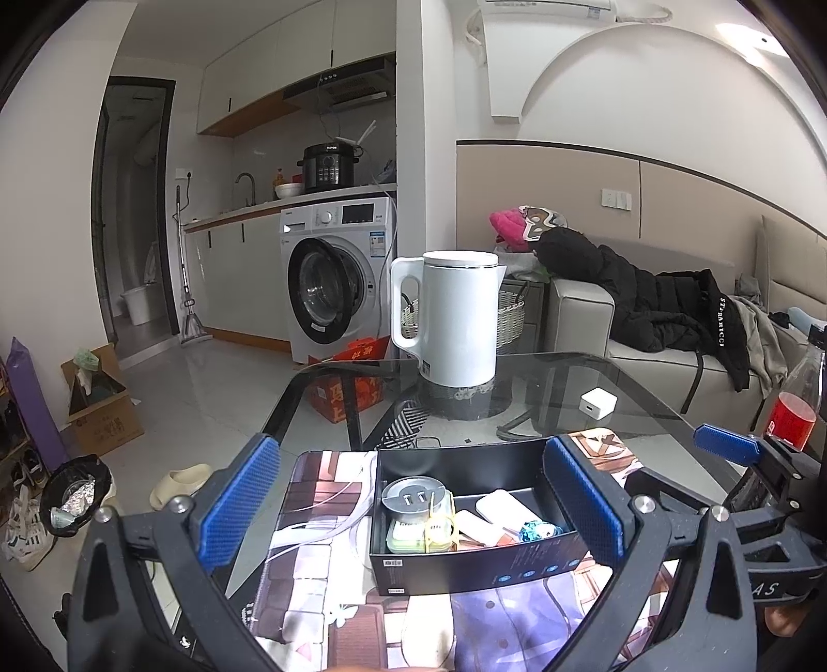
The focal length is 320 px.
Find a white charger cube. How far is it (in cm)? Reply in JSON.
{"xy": [598, 402], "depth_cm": 43.0}
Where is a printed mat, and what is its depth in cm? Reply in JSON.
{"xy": [310, 594], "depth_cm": 19.2}
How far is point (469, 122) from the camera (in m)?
1.44
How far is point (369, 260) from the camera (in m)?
1.29
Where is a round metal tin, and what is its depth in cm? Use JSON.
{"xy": [413, 498], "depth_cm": 25.5}
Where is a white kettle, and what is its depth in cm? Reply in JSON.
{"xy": [454, 321], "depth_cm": 51.2}
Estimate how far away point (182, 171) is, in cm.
167.5
